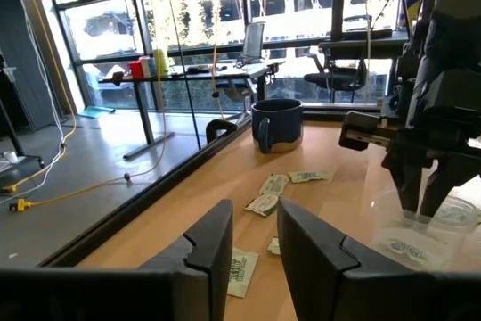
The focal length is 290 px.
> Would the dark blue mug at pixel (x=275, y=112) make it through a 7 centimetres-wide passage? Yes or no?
No
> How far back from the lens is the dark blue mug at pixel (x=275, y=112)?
Approx. 0.546 metres
